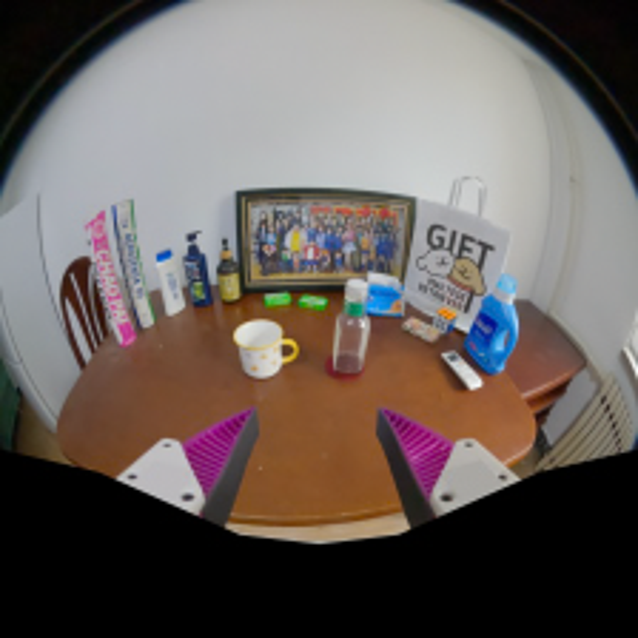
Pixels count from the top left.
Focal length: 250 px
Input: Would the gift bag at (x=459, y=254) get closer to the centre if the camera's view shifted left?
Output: no
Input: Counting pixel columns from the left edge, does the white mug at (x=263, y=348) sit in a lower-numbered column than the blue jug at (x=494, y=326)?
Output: yes
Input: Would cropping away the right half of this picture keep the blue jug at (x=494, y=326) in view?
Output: no
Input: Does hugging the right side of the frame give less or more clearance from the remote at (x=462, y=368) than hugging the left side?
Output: less
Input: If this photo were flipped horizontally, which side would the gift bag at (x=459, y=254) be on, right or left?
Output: left
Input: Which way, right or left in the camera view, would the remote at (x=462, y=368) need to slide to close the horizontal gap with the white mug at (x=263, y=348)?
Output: left
